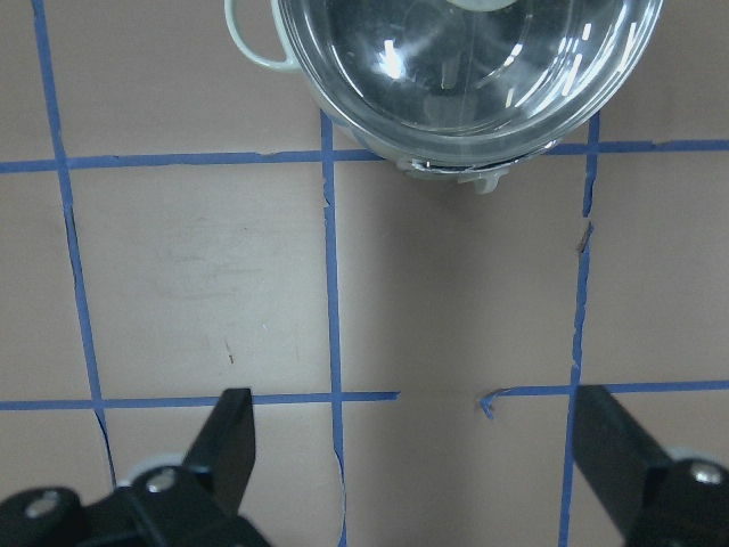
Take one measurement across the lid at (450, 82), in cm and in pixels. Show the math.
Actual size ≈ 19.6 cm
Edge pixels: (313, 82), (621, 82)
Size in pixels = 621 - 313 = 308 px
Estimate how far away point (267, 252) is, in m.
0.502
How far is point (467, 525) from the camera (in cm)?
57.5
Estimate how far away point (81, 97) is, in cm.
46.5
